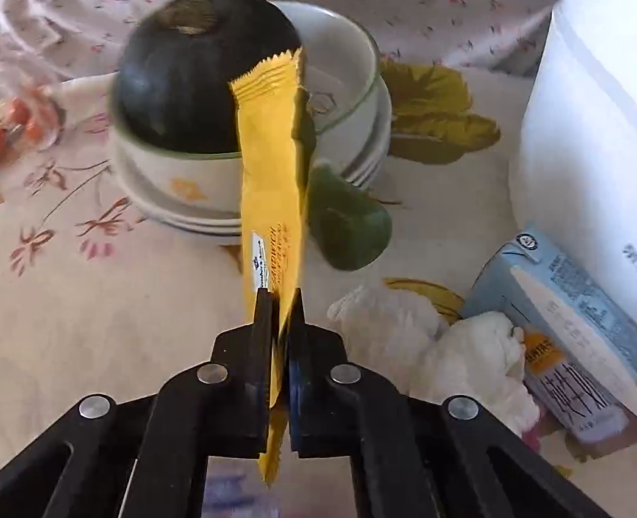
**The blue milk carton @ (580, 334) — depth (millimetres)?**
125 millimetres

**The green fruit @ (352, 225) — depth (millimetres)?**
136 millimetres

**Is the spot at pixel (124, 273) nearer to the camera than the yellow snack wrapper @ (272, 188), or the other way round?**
the yellow snack wrapper @ (272, 188)

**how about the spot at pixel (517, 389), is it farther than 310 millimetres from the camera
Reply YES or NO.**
NO

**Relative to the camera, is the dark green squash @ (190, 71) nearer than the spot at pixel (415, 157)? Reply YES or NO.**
YES

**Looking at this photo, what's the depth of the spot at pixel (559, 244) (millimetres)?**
156 millimetres

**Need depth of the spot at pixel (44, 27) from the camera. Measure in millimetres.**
274 millimetres

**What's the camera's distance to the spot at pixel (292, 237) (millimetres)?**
97 millimetres

